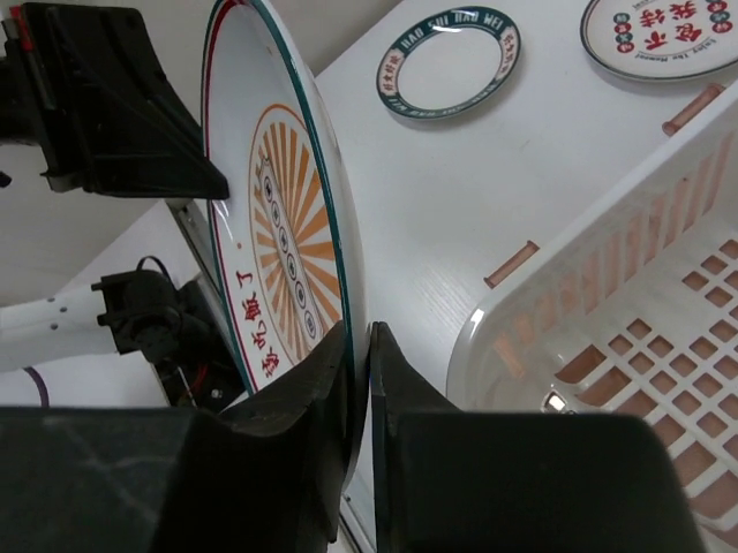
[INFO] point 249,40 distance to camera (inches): 7
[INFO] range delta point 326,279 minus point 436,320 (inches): -12
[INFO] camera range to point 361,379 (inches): 5
